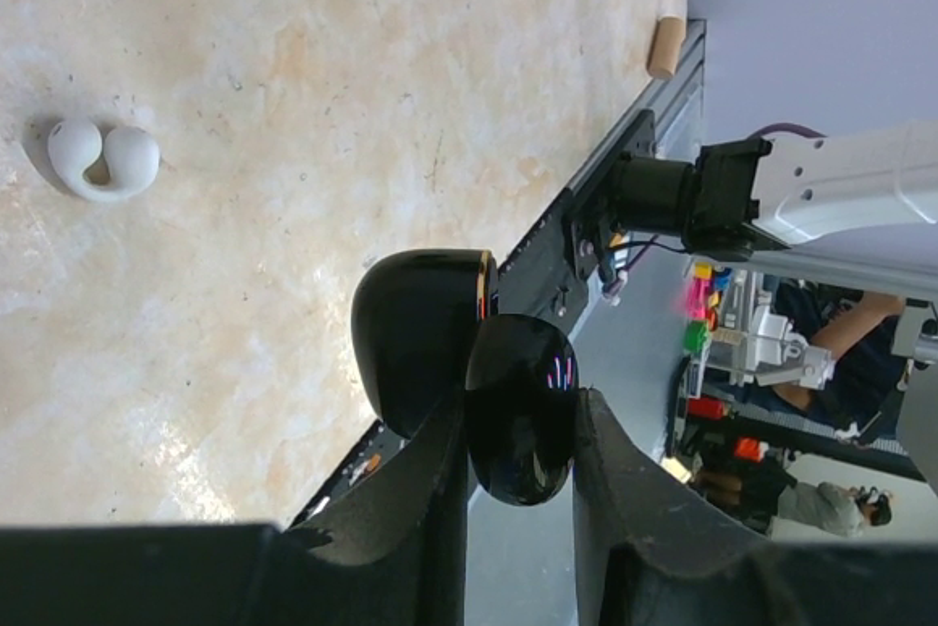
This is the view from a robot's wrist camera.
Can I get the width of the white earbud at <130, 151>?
around 1.8 cm
